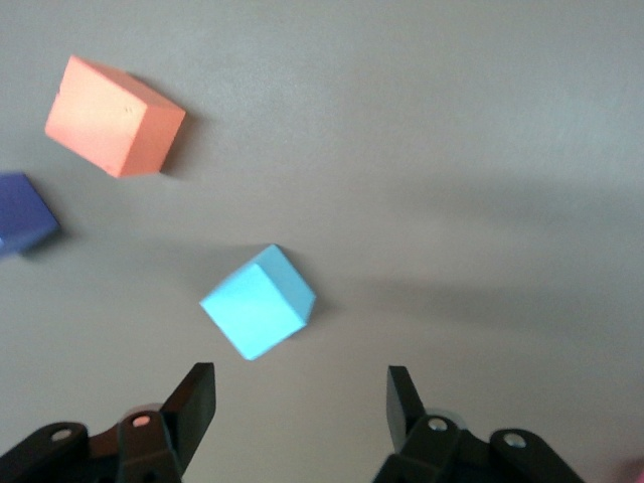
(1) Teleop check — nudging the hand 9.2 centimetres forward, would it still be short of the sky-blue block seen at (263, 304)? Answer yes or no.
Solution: yes
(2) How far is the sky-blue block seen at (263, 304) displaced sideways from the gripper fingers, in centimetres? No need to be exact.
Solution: left by 4 centimetres
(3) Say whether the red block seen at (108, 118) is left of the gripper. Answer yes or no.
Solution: yes
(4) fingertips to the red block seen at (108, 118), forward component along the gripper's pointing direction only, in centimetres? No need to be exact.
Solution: about 12 centimetres
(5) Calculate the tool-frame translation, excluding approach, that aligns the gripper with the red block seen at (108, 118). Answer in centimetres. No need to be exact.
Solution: left by 14 centimetres / up by 14 centimetres
